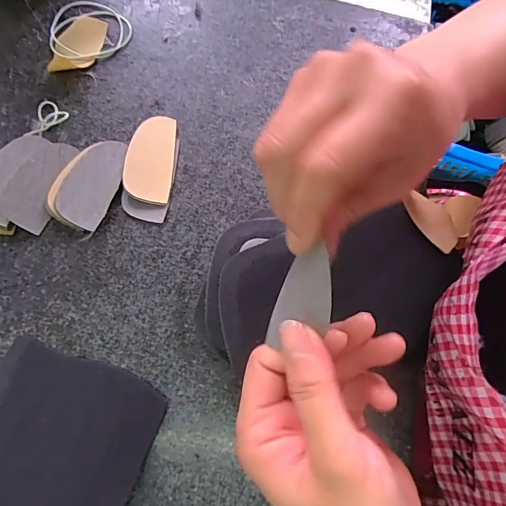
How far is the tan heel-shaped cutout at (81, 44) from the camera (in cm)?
32.2
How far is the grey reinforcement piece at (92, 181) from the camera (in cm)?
29.5
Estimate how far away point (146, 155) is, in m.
0.30
